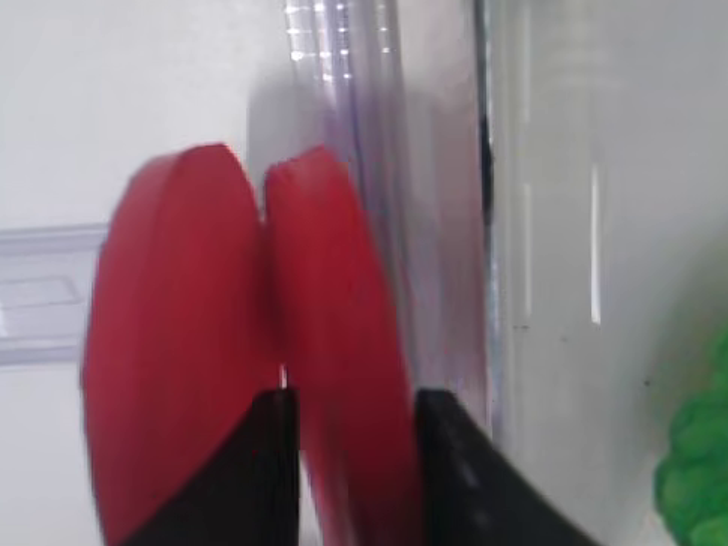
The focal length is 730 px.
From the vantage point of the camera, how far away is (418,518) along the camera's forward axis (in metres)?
0.099

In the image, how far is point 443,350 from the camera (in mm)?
174

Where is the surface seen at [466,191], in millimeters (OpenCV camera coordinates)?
(22, -18, 158)

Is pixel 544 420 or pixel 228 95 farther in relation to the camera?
pixel 544 420

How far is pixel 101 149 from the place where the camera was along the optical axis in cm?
15.9

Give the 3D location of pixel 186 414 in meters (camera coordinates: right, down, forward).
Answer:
(-0.025, 0.020, 0.103)

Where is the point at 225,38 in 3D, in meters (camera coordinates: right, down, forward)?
(-0.028, -0.048, 0.147)

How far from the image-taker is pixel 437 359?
17.6 centimetres

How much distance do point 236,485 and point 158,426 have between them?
0.014m

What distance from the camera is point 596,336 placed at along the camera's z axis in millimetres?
171

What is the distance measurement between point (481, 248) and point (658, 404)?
58 mm

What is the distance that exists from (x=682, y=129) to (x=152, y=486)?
121 millimetres

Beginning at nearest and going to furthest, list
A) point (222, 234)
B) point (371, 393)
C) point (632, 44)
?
point (371, 393)
point (222, 234)
point (632, 44)

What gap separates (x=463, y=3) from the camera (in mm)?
142

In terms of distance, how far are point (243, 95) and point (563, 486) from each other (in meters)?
0.124

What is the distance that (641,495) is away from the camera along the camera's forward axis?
188 mm

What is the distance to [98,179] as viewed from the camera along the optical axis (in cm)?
16.1

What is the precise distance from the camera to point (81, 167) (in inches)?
6.32

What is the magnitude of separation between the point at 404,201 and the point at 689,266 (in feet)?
0.208

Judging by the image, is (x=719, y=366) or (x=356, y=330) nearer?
(x=356, y=330)

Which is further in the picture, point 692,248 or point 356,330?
point 692,248

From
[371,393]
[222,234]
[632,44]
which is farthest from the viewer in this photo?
[632,44]

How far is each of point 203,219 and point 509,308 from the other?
0.082 m
